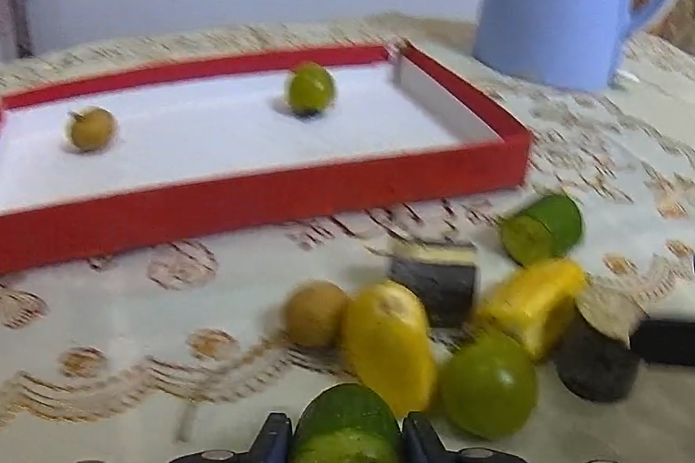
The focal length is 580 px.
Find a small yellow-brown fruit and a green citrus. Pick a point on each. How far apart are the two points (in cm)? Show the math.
Small yellow-brown fruit: at (314, 309), depth ~ 21.6 cm
Green citrus: at (487, 383), depth ~ 18.3 cm
Difference in the image plane ~ 6.2 cm
Depth difference = 21.6 - 18.3 = 3.3 cm
Straight-line distance = sqrt(difference in the image plane**2 + depth difference**2) = sqrt(6.2**2 + 3.3**2) = 7.0 cm
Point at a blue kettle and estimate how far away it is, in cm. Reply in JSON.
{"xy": [556, 21], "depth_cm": 48.1}
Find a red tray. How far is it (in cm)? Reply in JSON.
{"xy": [205, 155], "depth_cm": 34.5}
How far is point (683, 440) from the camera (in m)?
0.192
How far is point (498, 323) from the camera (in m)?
0.219
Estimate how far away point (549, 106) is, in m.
0.461
